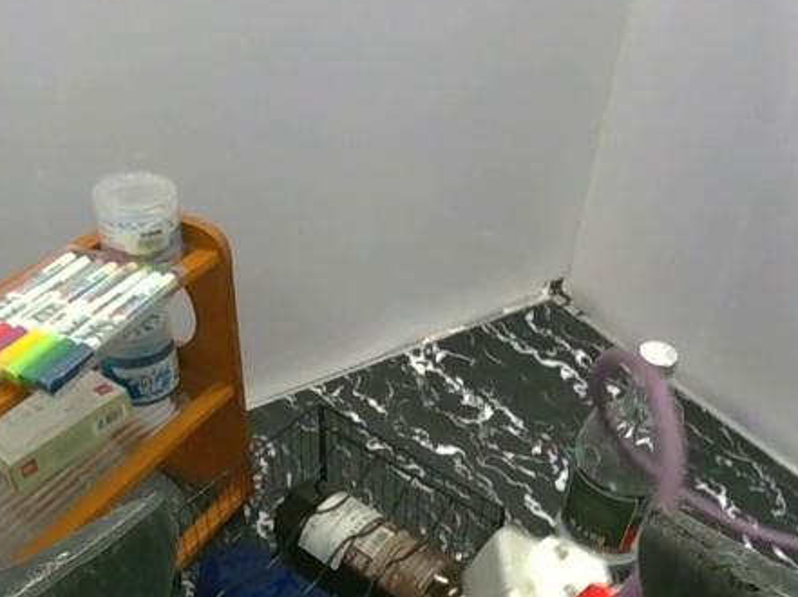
I'm wondering whether the label at [351, 536] is less wide than 0.1m.
A: No B: Yes
B: Yes
From end to end, how long is the label at [351, 536]?
A: 0.121m B: 0.378m C: 0.068m D: 0.214m
A: 0.121m
Quick one: depth of the label at [351, 536]?
A: 0.671m B: 0.460m
A: 0.671m
Q: distance between the label at [351, 536] and the bottle at [607, 500]?
A: 0.797m B: 0.229m C: 1.487m D: 0.427m
B: 0.229m
